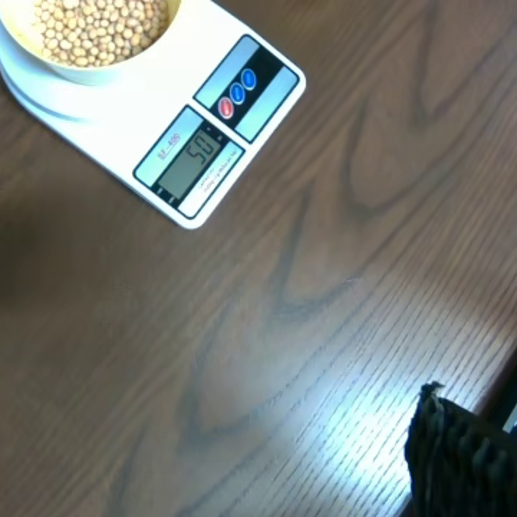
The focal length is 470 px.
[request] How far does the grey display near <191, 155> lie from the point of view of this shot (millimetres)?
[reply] 343
